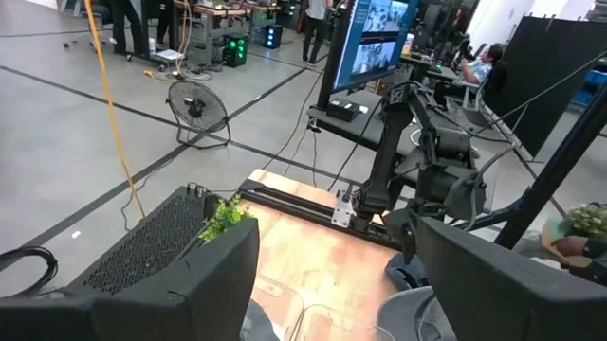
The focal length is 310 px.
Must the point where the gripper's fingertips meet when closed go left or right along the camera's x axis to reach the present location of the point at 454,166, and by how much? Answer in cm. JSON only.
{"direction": "right", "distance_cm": 23.9}

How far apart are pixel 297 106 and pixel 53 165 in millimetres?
2733

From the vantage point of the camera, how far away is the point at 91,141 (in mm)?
2548

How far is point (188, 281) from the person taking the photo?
2.50 inches

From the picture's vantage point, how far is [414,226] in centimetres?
52.9

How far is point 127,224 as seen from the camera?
74.18 inches

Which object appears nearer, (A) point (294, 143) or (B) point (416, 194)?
(B) point (416, 194)

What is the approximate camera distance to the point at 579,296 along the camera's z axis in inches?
2.12

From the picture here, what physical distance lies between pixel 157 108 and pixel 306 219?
300.3 cm

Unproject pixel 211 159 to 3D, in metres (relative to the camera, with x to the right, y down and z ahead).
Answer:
(-0.821, -0.123, 2.683)

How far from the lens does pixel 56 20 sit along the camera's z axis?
197.55 inches

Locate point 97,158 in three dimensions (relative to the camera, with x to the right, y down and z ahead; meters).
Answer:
(-1.624, -0.117, 2.367)

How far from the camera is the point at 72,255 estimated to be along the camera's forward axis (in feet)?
5.328

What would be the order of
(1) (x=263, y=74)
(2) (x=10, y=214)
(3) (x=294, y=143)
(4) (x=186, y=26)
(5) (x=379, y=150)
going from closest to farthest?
(5) (x=379, y=150) → (2) (x=10, y=214) → (3) (x=294, y=143) → (4) (x=186, y=26) → (1) (x=263, y=74)

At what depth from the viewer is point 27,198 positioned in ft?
6.234

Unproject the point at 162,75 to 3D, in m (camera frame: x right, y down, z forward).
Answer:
(-1.942, -1.335, 4.136)

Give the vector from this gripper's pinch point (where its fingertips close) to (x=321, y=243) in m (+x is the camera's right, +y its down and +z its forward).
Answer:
(0.034, 0.173, 0.729)

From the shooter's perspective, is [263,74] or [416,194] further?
[263,74]

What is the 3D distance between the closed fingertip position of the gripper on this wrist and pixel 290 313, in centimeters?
60.4

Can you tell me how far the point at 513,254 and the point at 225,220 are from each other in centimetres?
61.4

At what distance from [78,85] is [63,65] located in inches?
27.97

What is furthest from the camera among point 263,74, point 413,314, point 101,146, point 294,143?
point 263,74

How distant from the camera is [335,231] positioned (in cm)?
89.0

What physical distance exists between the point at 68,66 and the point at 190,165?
8.643 feet

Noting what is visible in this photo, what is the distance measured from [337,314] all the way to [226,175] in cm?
202.5

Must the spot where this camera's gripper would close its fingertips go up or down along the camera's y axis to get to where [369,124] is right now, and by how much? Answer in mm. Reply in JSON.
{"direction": "up", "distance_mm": 223}

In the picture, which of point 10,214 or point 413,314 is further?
point 10,214
